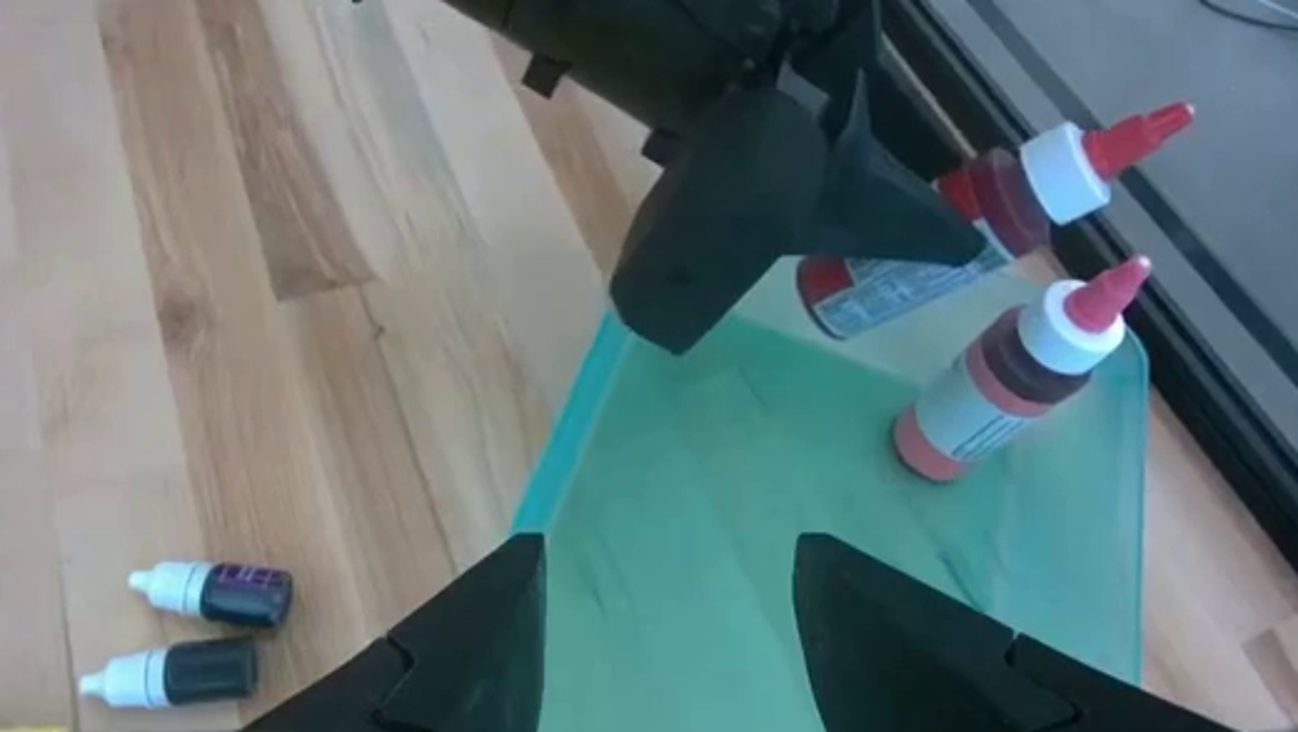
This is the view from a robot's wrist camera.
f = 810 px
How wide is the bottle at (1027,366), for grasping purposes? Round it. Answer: 3 cm
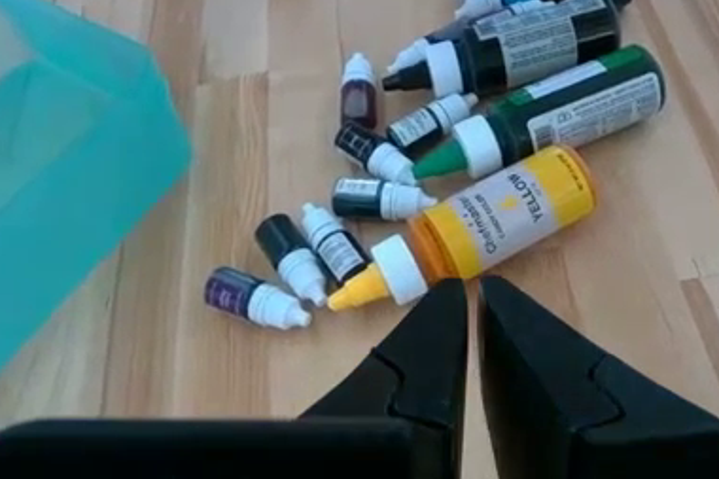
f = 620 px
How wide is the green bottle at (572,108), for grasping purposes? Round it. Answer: 3 cm
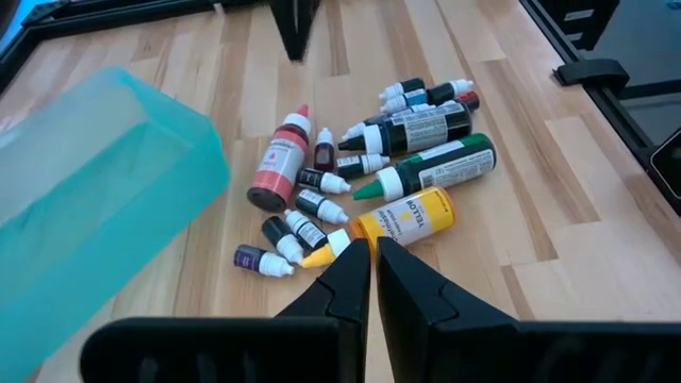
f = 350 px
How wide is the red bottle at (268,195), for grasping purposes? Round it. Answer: 3 cm
